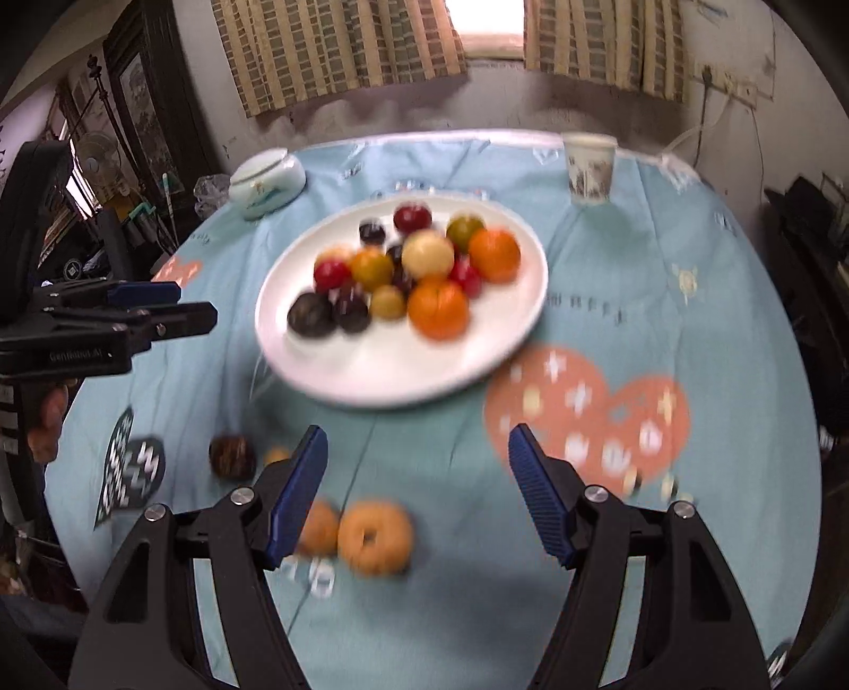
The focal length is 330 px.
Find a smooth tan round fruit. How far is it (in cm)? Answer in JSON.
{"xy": [429, 255], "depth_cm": 23.0}
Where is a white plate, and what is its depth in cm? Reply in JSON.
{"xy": [387, 365], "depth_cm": 24.0}
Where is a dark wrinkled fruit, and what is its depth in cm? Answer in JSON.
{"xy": [311, 312], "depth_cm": 25.4}
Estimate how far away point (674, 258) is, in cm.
25.3
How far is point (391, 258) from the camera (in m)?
0.284
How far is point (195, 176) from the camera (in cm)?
115.6
